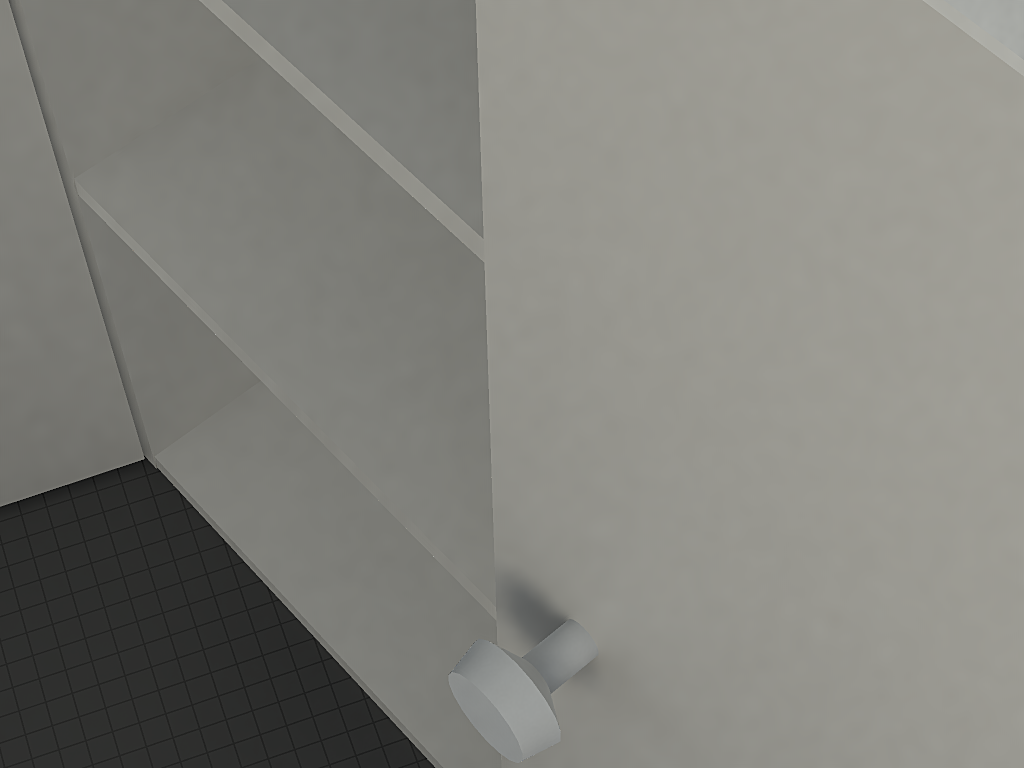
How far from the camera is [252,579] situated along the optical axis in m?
0.75

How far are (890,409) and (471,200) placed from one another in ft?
0.47

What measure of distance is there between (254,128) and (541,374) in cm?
26.6

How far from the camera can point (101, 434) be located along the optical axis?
749 mm

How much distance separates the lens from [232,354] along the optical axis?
757 mm

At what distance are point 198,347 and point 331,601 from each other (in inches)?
3.83

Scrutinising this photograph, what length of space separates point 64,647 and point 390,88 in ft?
1.15

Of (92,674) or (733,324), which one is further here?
(92,674)

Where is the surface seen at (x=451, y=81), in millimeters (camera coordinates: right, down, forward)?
(-12, -62, 445)

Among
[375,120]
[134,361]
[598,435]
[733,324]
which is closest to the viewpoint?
[733,324]

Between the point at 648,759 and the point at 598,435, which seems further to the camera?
the point at 648,759

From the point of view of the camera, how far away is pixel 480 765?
0.70 meters

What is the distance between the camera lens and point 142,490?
76.8cm

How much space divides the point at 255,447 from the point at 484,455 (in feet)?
0.67

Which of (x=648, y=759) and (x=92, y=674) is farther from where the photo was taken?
(x=92, y=674)

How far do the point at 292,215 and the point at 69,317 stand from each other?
10.5 cm

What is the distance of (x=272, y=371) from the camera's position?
1.955ft

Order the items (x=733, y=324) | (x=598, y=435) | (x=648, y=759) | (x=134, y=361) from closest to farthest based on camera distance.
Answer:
(x=733, y=324) < (x=598, y=435) < (x=648, y=759) < (x=134, y=361)

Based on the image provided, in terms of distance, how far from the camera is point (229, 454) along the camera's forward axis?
0.77 metres

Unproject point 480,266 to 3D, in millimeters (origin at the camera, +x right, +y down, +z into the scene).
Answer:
(-9, -33, 614)

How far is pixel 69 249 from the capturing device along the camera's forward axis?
0.66 m

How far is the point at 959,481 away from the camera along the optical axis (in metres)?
0.30

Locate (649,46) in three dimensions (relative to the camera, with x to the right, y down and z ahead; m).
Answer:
(0.019, -0.046, 0.299)
